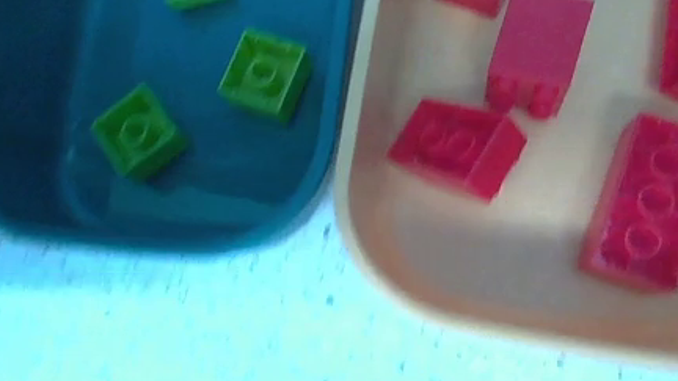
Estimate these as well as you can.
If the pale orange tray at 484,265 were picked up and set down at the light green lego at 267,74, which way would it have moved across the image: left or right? Left.
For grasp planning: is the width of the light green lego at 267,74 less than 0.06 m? Yes.
